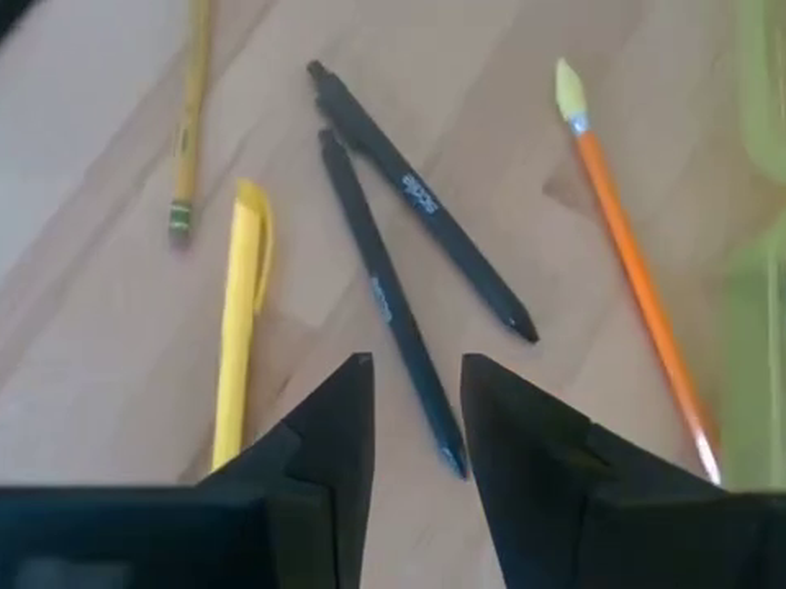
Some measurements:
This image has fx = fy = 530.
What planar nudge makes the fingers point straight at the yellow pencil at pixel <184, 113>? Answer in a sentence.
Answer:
Adjust 8.2 centimeters to the left and 5.0 centimeters up.
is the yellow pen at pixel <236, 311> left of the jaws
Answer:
Yep.
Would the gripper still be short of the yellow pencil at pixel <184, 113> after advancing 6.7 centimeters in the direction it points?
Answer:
Yep.
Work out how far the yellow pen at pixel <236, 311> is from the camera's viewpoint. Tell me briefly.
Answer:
Roughly 19.2 centimeters.
